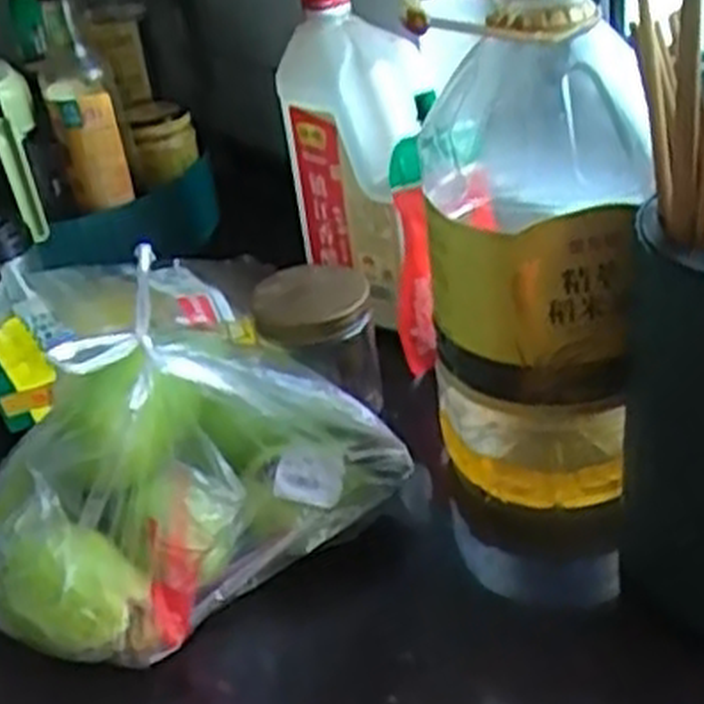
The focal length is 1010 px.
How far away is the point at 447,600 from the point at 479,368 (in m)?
0.17

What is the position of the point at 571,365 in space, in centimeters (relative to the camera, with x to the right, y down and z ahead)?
(12.4, 0.8, 56.2)

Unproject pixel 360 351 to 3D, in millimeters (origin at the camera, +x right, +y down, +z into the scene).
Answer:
(6, -1, 702)

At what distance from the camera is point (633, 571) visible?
1.904ft

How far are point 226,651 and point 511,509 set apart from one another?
0.637 feet

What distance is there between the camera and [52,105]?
0.84 metres

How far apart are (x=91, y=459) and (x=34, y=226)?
33.1cm

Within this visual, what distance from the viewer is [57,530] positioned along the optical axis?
1.782 ft

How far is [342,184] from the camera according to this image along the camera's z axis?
77.3 cm

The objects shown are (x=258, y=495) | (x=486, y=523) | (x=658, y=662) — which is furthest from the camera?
(x=486, y=523)

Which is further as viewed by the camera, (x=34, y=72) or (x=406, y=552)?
(x=34, y=72)

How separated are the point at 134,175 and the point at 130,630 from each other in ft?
1.73

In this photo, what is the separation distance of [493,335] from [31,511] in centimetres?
27.3

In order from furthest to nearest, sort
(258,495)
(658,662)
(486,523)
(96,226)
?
(96,226) → (486,523) → (258,495) → (658,662)

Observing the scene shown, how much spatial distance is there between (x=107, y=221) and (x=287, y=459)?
38.4cm

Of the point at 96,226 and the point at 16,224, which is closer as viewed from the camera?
the point at 16,224

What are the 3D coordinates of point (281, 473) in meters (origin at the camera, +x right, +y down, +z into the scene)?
(-0.040, 0.070, 0.578)

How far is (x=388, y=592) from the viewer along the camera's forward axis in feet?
2.16

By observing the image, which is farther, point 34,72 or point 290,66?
point 34,72

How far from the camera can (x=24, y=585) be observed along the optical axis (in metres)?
0.53

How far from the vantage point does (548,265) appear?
0.53m

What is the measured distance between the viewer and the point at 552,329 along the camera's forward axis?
1.802 ft

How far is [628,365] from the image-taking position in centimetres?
55.1
